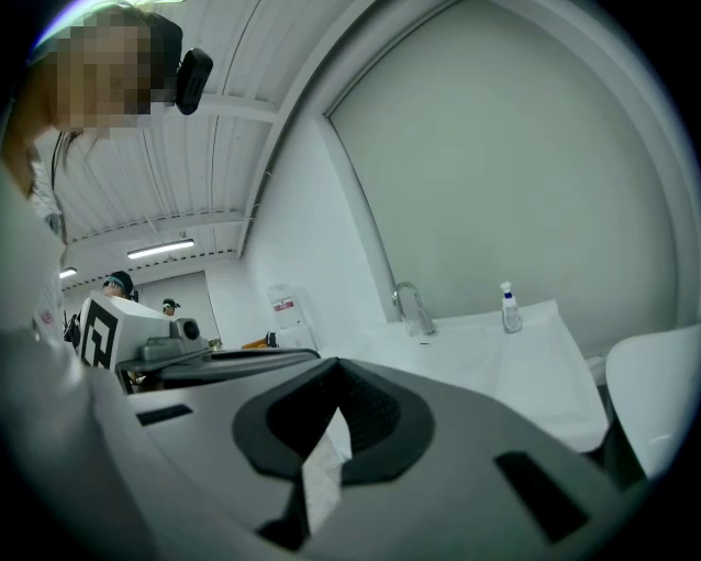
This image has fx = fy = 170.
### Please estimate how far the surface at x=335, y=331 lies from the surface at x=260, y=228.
Straight line: 1.86 m.

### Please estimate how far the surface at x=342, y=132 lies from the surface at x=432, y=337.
Straight line: 1.51 m.

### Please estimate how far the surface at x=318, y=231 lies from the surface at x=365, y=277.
Straight line: 0.55 m.

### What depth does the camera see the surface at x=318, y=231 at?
Its depth is about 1.21 m.

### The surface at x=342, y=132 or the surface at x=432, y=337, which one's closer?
The surface at x=432, y=337 is the nearer one.

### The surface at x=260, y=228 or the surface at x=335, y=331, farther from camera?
The surface at x=260, y=228 is more distant.

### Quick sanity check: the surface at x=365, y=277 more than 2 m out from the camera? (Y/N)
N.

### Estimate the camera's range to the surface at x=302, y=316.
Approximately 1.68 m.

